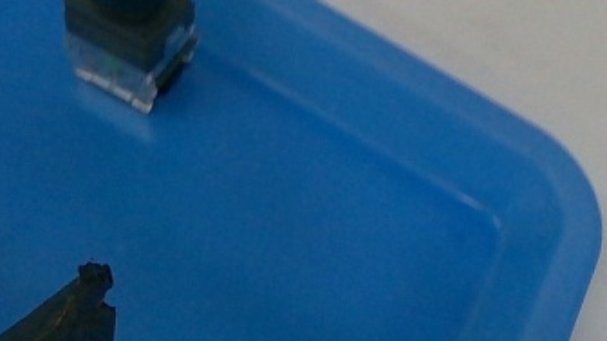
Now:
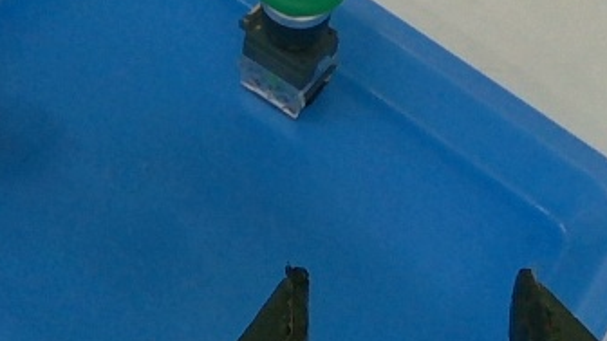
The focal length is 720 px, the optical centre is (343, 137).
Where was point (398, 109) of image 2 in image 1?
[282, 90]
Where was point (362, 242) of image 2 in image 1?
[245, 267]
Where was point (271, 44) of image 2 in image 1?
[101, 14]
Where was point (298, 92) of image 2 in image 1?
[146, 77]
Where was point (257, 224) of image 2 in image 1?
[101, 257]
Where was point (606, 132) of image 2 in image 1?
[536, 100]
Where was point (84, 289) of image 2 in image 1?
out of view
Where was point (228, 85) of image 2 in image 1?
[57, 76]
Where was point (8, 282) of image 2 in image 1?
out of view
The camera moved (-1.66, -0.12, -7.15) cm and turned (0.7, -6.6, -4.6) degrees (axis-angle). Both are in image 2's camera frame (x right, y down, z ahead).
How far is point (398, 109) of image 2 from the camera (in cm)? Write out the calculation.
Same point in image 1: (282, 90)
Lens distortion: small
Corrected for the turn = (282, 90) rotated by (-0.7, 6.6, 4.6) degrees = (369, 98)
Parallax in x = 369 - 398 = -29 px
Pixels from centre = 369 - 343 = 26 px
Depth = (focal length * move right - pixels from centre * move ahead) / parallax = (720 * (-1.66) - 26 * (-7.15)) / (-29) = (-1195.2 - (-185.9)) / (-29) = -1009.3 / (-29) = 34.8 cm
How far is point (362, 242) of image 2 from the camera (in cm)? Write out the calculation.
Same point in image 1: (245, 267)
Lens distortion: small
Corrected for the turn = (245, 267) rotated by (-0.7, 6.6, 4.6) degrees = (318, 270)
Parallax in x = 318 - 362 = -44 px
Pixels from centre = 318 - 343 = -25 px
Depth = (focal length * move right - pixels from centre * move ahead) / parallax = (720 * (-1.66) - (-25) * (-7.15)) / (-44) = (-1195.2 - 178.75) / (-44) = -1373.95 / (-44) = 31.2 cm
